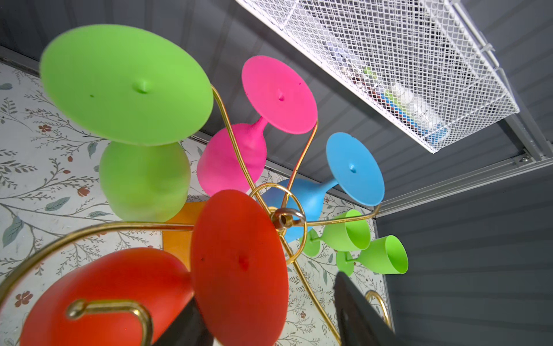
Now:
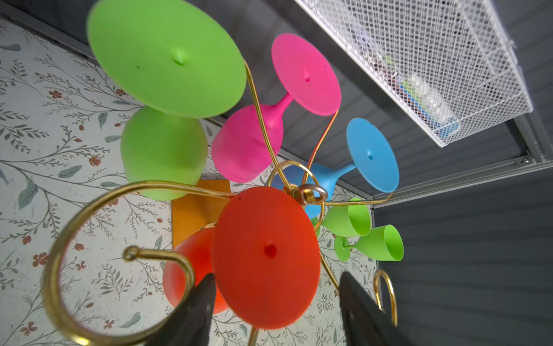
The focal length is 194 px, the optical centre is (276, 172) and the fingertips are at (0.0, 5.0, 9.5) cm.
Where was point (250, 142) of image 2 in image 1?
[233, 163]
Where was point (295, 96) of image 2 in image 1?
[267, 117]
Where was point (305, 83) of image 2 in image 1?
[279, 103]
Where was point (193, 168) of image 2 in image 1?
[175, 193]
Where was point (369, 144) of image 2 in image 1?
[352, 157]
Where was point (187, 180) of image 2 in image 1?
[171, 205]
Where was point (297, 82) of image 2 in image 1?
[270, 102]
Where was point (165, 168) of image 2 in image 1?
[147, 195]
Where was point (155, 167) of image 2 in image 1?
[137, 195]
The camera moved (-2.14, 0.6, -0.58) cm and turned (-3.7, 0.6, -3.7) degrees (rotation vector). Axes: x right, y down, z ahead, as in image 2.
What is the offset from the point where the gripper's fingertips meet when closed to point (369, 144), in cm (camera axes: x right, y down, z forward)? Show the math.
Same point in image 1: (352, 157)
Lens distortion: small
With the camera's turn undone = (352, 157) rotated by (3.7, -0.6, 3.7) degrees = (351, 149)
Disparity in x = 351 − 369 = -18 px
Pixels from centre = 351 − 276 = 75 px
Depth = (focal length × move right − pixels from centre × move ahead) / disparity = (194 × (-2.14) − 75 × (-0.58)) / (-18) = (-415.16 − (-43.5)) / (-18) = -371.66 / (-18) = 20.6 cm
Right of the camera = (x − centre x) × depth / focal length = (369 − 276) × 20.6 / 194 = 9.9 cm
Down from the camera = (y − centre y) × depth / focal length = (144 − 172) × 20.6 / 194 = -3.0 cm
Offset = (right, down, depth) − fingertips = (9.9, -3.0, 20.6) − (0.0, 5.0, 9.5) = (9.9, -8.0, 11.1) cm
Between the fingers? no
